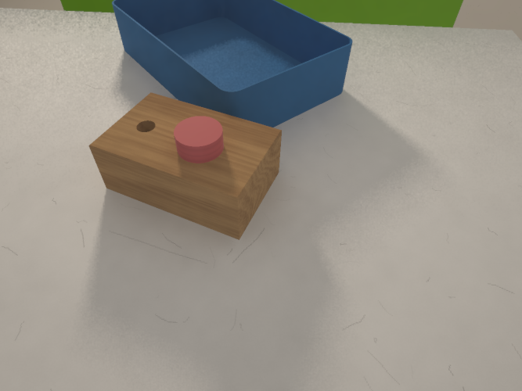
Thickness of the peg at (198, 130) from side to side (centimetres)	3.2 cm
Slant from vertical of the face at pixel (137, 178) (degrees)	0 degrees
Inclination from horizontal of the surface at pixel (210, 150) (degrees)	90 degrees
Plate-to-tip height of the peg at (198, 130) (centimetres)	1.5 cm
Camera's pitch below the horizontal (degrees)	49 degrees
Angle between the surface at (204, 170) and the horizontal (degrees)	0 degrees
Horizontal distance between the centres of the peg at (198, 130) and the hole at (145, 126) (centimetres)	4.8 cm
